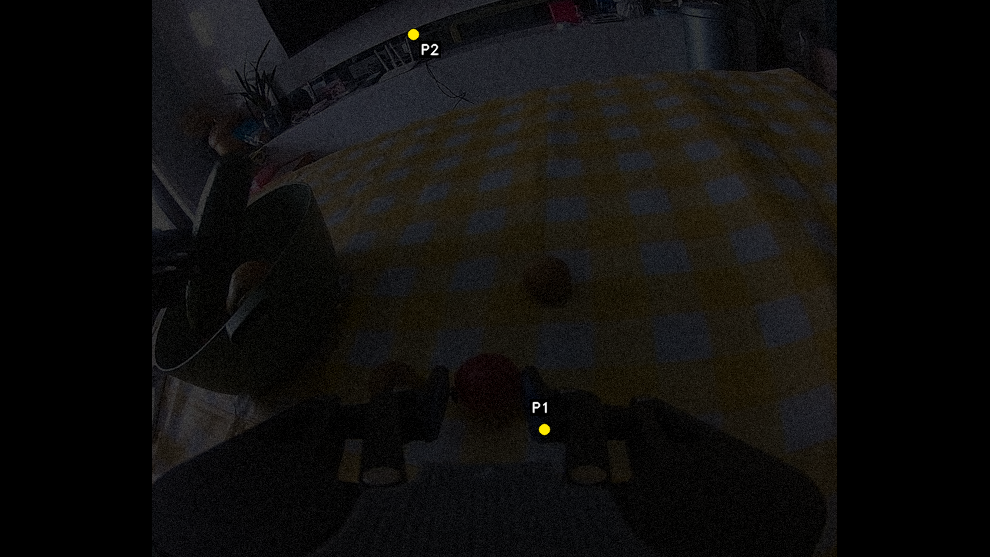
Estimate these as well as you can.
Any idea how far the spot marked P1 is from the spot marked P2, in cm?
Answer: 200.6 centimetres
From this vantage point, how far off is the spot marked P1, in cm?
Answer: 9.6 centimetres
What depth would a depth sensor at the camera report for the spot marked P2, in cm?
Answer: 151.5 centimetres
